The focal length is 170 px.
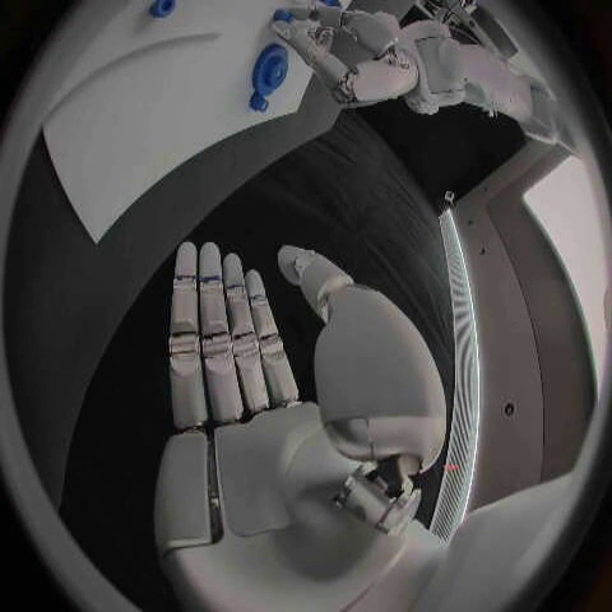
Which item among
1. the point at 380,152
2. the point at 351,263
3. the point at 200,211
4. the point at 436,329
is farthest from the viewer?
the point at 380,152

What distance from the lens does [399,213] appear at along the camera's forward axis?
1.317m

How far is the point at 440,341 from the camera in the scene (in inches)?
44.36

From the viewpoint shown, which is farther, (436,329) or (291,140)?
(436,329)

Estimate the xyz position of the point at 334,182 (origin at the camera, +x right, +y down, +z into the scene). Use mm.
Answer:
(216, -626, 973)

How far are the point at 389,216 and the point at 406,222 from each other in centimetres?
29.3

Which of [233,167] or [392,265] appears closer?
[233,167]

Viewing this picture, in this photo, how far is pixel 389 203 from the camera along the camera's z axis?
4.155ft

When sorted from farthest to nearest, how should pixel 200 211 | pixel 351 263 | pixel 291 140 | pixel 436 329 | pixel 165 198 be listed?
1. pixel 436 329
2. pixel 351 263
3. pixel 291 140
4. pixel 200 211
5. pixel 165 198

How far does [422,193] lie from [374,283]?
2.273 m

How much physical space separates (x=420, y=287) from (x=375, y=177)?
865mm

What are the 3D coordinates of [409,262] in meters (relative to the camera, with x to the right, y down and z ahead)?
(0.852, -0.269, 1.157)

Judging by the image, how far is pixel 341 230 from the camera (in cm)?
87.0

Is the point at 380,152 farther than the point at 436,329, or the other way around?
the point at 380,152

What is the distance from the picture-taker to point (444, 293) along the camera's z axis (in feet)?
4.580

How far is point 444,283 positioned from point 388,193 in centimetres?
100.5

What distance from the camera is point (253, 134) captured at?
22.3 cm

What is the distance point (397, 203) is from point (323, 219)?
1040mm

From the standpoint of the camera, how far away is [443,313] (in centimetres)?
127.2

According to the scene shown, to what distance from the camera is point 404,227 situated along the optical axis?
128.4cm

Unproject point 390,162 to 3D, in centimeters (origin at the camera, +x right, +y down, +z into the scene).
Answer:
(112.4, -142.9, 167.8)

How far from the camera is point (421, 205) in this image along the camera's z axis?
69.50 inches

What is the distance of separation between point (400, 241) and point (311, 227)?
84.1 cm
